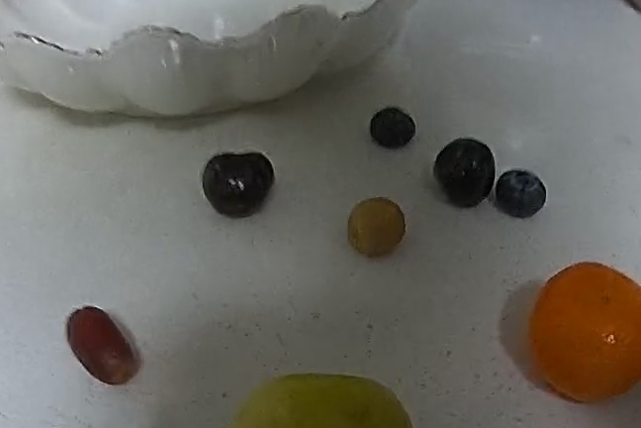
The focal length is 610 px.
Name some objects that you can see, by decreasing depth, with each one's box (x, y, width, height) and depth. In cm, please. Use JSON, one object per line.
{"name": "blueberry", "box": [369, 106, 47, 43], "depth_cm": 28.1}
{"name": "blueberry", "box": [433, 138, 62, 70], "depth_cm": 24.4}
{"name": "blueberry", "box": [202, 152, 73, 66], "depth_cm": 24.3}
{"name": "blueberry", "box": [494, 169, 52, 49], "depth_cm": 24.3}
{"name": "small yellow fruit", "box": [347, 197, 59, 61], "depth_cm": 22.7}

